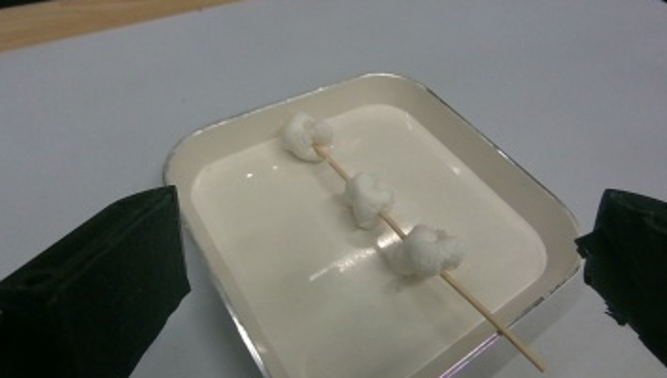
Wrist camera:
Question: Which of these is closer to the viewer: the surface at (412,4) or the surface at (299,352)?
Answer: surface at (299,352)

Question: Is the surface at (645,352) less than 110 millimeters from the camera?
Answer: no

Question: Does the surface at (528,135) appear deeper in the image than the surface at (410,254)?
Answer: yes

